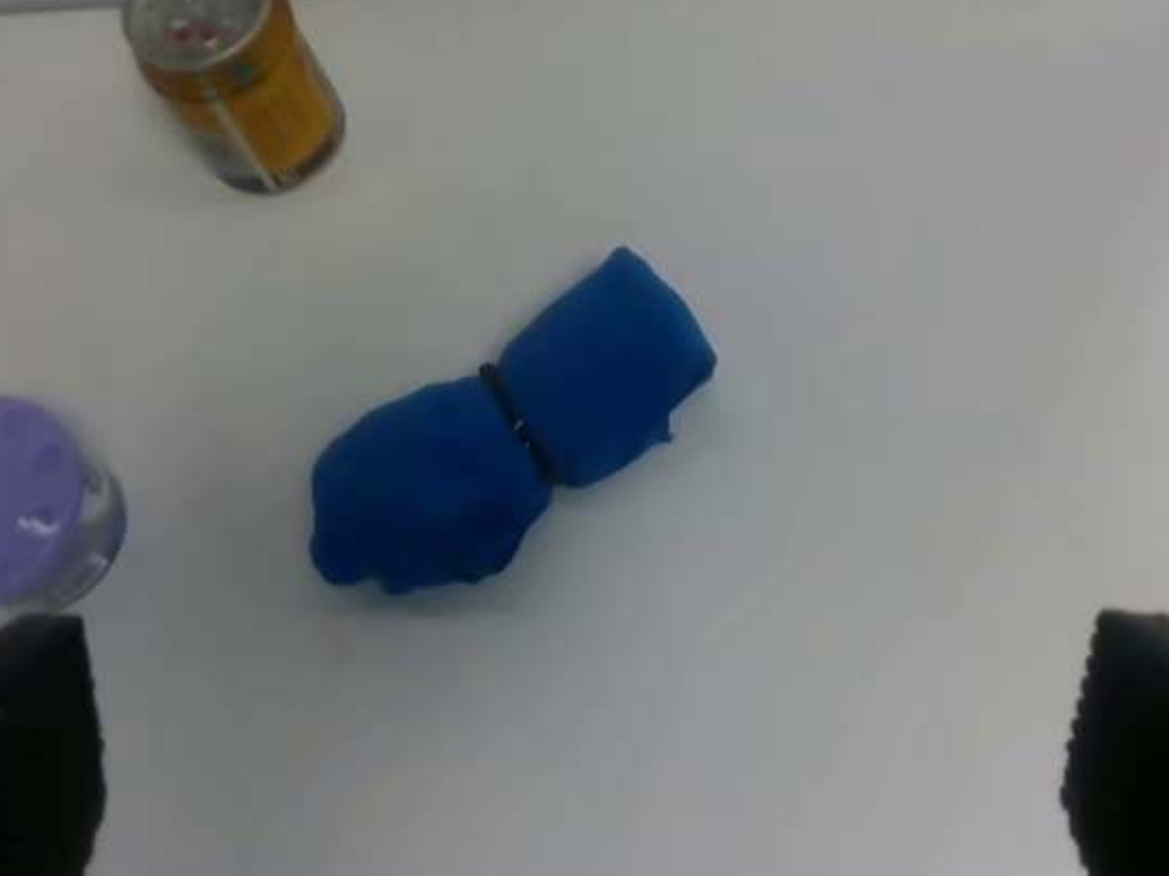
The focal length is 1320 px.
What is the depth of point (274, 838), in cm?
47.0
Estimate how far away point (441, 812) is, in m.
0.464
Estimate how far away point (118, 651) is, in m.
0.505
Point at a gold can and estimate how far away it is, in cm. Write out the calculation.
Location: (233, 68)
Opposite edges: (175, 113), (296, 23)
Apparent size = sqrt((296 - 175)**2 + (113 - 23)**2) = 151 px
Physical size ~ 5.9 cm
Depth = focal length * physical size / apparent size = 1320 * 5.9 / 151 = 51.6 cm
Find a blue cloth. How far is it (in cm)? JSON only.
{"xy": [515, 421], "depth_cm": 47.0}
